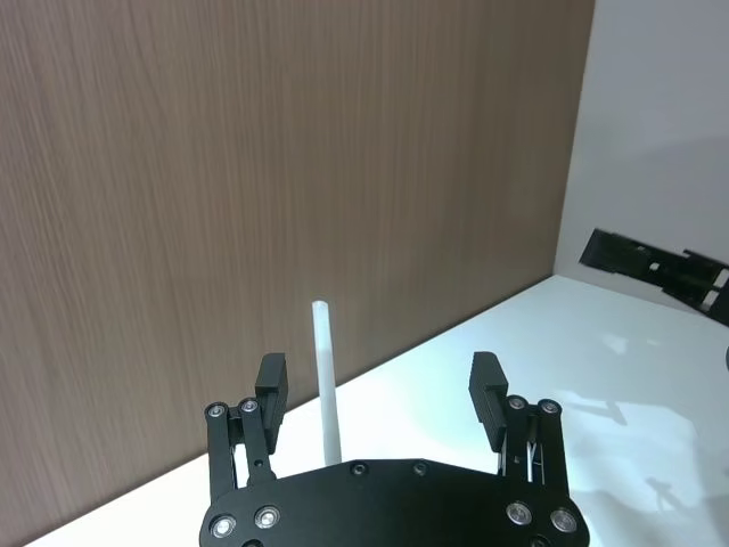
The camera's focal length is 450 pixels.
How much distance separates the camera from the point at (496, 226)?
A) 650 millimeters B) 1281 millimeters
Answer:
A
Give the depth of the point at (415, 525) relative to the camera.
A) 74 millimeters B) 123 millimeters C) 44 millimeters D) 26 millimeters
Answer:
B
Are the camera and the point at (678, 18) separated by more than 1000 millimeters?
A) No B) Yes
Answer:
A
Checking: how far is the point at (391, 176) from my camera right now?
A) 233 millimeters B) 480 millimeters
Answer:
B
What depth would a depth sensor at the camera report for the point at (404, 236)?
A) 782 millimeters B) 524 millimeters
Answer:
B
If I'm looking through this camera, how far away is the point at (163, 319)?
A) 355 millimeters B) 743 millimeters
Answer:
A
